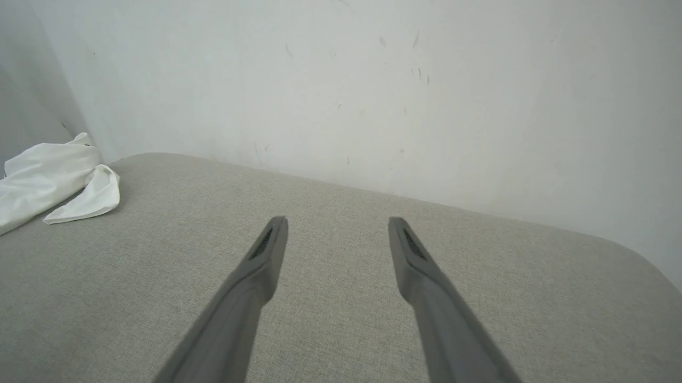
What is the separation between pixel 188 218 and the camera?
0.384m

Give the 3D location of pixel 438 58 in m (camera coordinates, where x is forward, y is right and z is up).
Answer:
(0.480, 0.183, 0.244)

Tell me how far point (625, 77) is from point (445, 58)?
0.296 metres

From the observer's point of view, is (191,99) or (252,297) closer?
(252,297)

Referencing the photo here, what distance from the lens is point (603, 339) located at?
0.855ft

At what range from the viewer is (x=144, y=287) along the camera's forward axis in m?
0.285

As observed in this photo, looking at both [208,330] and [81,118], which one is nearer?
[208,330]

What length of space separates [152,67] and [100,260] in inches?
22.90

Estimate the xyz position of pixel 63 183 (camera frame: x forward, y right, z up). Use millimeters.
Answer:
(419, -458, 12)

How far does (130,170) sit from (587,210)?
959 mm

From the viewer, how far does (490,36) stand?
0.440 m

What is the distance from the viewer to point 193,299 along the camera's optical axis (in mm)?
275

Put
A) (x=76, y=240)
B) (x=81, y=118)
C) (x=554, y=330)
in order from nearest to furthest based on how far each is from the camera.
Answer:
1. (x=554, y=330)
2. (x=76, y=240)
3. (x=81, y=118)

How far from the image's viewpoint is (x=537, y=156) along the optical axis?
51.6cm

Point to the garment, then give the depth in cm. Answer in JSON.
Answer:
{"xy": [53, 180], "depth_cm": 41.3}

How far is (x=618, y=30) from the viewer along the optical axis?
384 mm

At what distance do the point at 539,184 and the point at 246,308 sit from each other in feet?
2.129

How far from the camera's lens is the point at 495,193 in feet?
1.900
